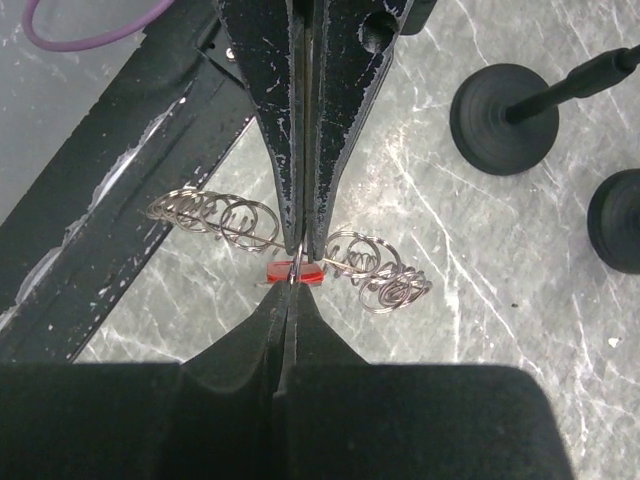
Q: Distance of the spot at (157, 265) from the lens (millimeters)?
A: 396 millimeters
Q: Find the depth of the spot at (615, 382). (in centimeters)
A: 46.4 centimeters
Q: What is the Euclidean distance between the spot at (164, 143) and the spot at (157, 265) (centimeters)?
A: 11.2 centimeters
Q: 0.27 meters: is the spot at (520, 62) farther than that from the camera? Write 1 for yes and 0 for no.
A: 1
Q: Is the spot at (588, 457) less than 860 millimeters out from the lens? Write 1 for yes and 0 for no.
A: 1
